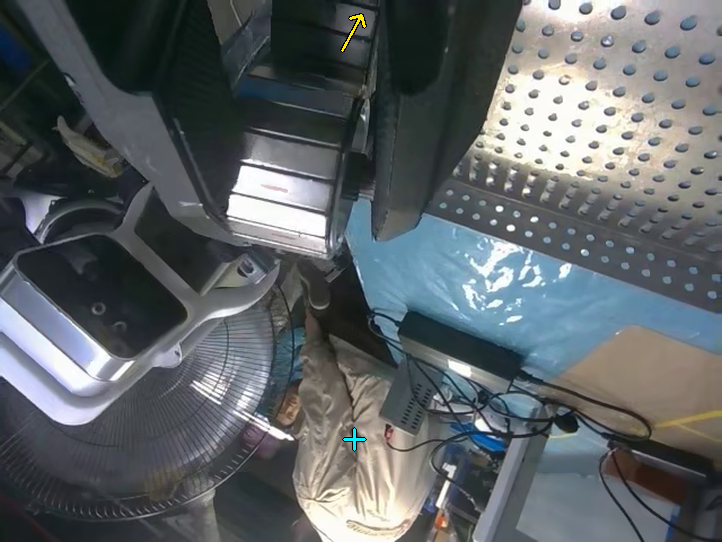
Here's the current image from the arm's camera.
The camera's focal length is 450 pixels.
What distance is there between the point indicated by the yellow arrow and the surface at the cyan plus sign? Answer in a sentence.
A string stretched from the point indicated by the yellow arrow to the surface at the cyan plus sign would measure 54.3 in.

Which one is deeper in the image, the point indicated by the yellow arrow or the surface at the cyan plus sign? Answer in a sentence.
Between the surface at the cyan plus sign and the point indicated by the yellow arrow, the object deeper in the scene is the surface at the cyan plus sign.

